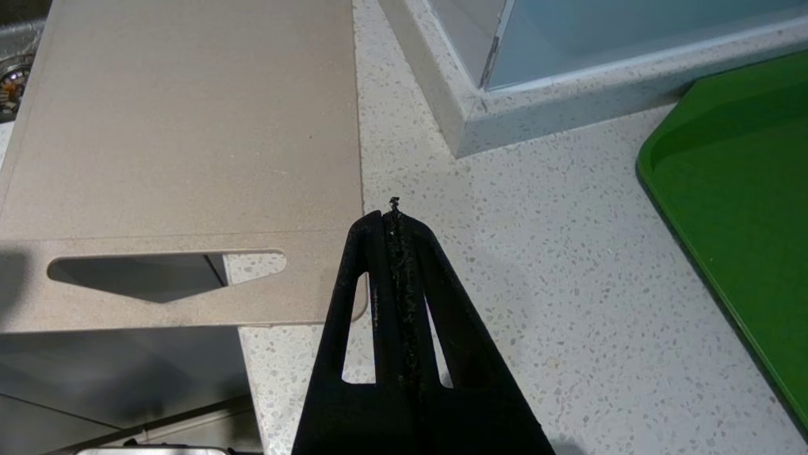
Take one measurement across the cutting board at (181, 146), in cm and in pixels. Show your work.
Actual size ≈ 26.2 cm
Edge pixels: (9, 146), (358, 146)
Apparent size = 358 - 9 = 349 px
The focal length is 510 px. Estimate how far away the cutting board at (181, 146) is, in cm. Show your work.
Depth = focal length × actual size / apparent size = 510 × 26.2 / 349 = 38.3 cm
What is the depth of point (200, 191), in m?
0.360
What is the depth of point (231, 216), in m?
0.351
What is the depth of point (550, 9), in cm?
28.7
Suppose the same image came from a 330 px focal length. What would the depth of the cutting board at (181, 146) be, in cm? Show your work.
Depth = focal length × actual size / apparent size = 330 × 26.2 / 349 = 24.8 cm
